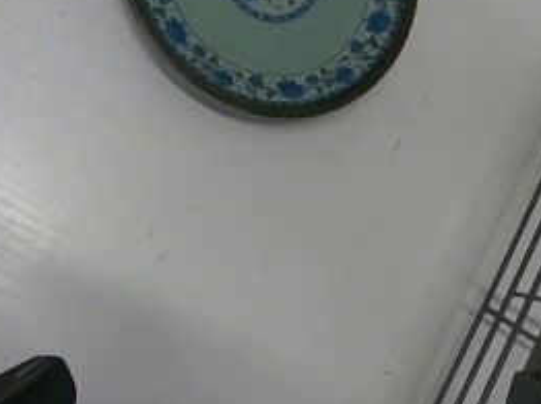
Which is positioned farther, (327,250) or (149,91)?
(327,250)

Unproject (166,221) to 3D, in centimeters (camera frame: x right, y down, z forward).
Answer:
(-4.8, 1.0, 38.3)

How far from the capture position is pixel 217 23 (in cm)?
39.2

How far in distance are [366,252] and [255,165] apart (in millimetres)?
74

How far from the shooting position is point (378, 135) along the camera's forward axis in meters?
0.42

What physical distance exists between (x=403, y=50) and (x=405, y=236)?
0.10 meters

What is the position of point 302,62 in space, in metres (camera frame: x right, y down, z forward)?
(0.016, -0.067, 0.405)

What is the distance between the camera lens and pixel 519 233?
0.45 meters

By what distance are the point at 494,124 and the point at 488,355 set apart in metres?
0.13

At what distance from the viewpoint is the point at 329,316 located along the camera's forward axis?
40.9 centimetres

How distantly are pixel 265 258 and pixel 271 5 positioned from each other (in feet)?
0.40

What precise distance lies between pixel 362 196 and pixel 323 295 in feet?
0.18

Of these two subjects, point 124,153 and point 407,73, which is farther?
point 407,73

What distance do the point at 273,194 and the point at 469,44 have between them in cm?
14.1

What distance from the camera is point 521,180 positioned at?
17.89 inches

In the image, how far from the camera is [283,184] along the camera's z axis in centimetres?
40.4

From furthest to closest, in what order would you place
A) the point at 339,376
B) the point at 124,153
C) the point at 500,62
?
1. the point at 500,62
2. the point at 339,376
3. the point at 124,153

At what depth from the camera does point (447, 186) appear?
437 millimetres

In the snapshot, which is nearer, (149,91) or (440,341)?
(149,91)

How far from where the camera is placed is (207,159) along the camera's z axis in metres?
0.39

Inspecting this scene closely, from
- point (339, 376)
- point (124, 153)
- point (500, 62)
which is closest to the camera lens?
point (124, 153)

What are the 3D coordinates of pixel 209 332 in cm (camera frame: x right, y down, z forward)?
(-2.9, 6.3, 38.7)

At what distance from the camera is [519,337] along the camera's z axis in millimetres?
448
